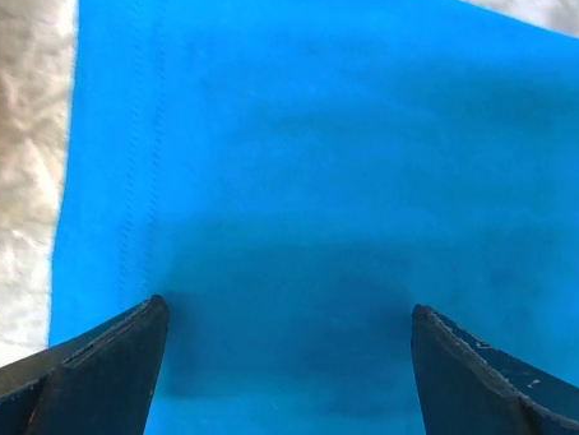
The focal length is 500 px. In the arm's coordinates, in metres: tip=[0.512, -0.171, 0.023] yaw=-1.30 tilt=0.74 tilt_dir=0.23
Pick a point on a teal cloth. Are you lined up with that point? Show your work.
Teal cloth: pixel (318, 148)
Where the gripper would land, going straight down: (287, 309)
Offset right in the picture ≈ 0.008 m
Offset up in the picture ≈ 0.049 m
Picture right, in the arm's axes = (cos(yaw), sin(yaw)) = (cos(-1.30), sin(-1.30)) = (0.267, -0.964)
Picture up, in the arm's axes = (-sin(yaw), cos(yaw)) = (0.964, 0.267)
Move = offset right × picture right + offset up × picture up = 0.008 × (0.267, -0.964) + 0.049 × (0.964, 0.267) = (0.049, 0.005) m
Target = tip + move = (0.512, -0.171) + (0.049, 0.005) = (0.561, -0.166) m
Distance to move = √(0.049² + 0.005²) = 0.049 m
Lined up (within 0.02 m)? 0.049 ≥ 0.02, so no
